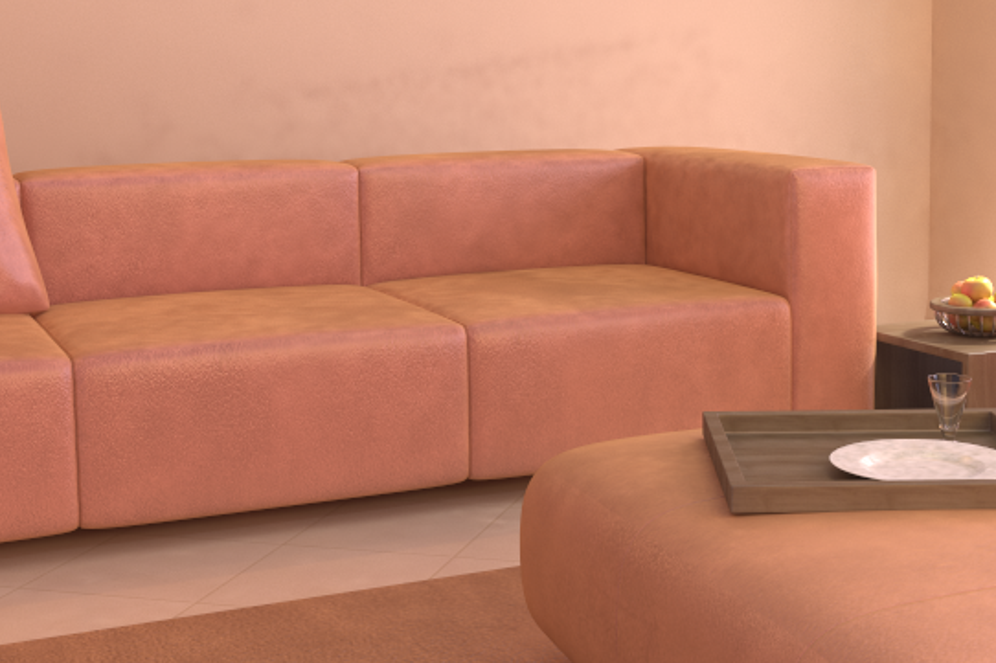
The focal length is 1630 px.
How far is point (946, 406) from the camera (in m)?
2.268
